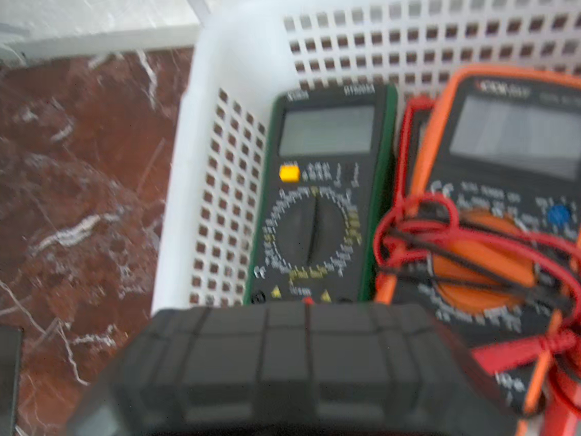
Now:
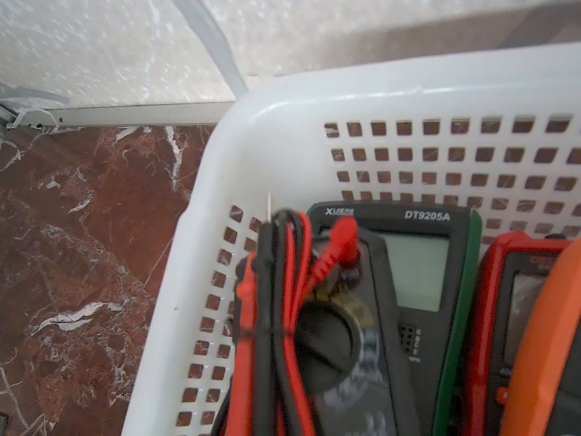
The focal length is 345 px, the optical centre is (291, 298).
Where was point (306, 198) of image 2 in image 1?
[273, 89]
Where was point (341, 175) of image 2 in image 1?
[298, 66]
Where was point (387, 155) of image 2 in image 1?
[330, 44]
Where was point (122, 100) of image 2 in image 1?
[86, 30]
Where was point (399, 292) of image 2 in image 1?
[345, 144]
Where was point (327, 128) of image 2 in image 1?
[286, 23]
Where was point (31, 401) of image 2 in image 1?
[44, 310]
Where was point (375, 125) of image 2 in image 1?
[319, 16]
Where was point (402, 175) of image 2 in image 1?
[342, 61]
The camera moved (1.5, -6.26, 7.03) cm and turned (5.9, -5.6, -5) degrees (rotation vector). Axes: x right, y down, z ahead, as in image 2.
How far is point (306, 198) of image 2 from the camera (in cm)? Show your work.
In image 1: (273, 89)
Lens distortion: small, but non-square pixels can throw off triangulation
Estimated depth ≈ 19.1 cm
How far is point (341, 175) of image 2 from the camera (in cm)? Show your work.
In image 1: (298, 66)
Lens distortion: small, but non-square pixels can throw off triangulation
Estimated depth ≈ 18.1 cm
